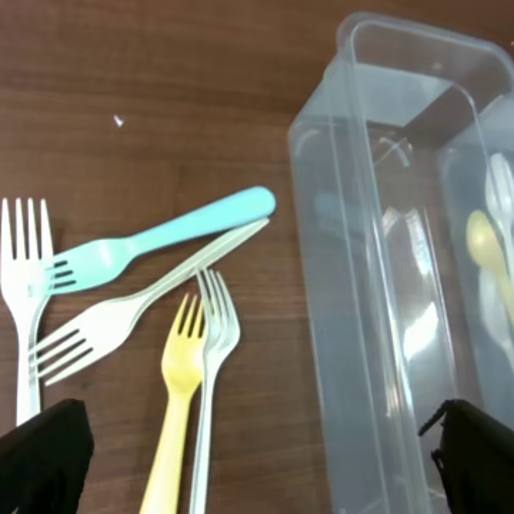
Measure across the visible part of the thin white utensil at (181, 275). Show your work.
Physical span ≈ 16.2 cm
Edge pixels: (40, 369), (267, 218)
Span in the image = √((267 − 40)² + (369 − 218)²) = 273 px
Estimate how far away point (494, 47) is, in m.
0.295
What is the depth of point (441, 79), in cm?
31.1
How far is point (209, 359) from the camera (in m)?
0.273
